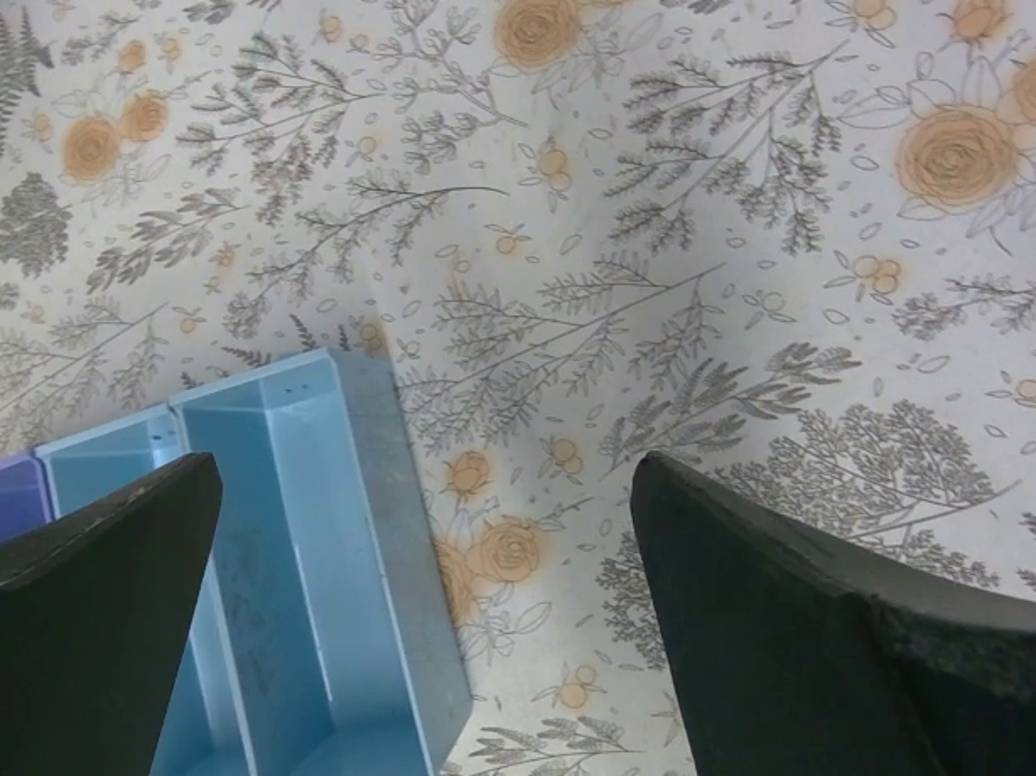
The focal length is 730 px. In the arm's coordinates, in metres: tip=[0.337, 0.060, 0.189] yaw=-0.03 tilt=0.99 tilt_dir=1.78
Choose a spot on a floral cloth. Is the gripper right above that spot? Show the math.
Floral cloth: at (704, 210)
Spot straight below the gripper: (565, 449)
Gap right in the picture ≈ 0.060 m
Gap up in the picture ≈ 0.102 m
Picture right, in the arm's axes = (cos(yaw), sin(yaw)) = (cos(-0.03), sin(-0.03)) = (1.000, -0.030)
Picture up, in the arm's axes = (-sin(yaw), cos(yaw)) = (0.030, 1.000)
Move = gap right × picture right + gap up × picture up = 0.060 × (1.000, -0.030) + 0.102 × (0.030, 1.000) = (0.063, 0.100) m
Target = tip + move = (0.337, 0.060) + (0.063, 0.100) = (0.400, 0.160) m
Length of the move = √(0.063² + 0.100²) = 0.118 m
Lined up (within 0.02 m)? 0.118 ≥ 0.02, so no
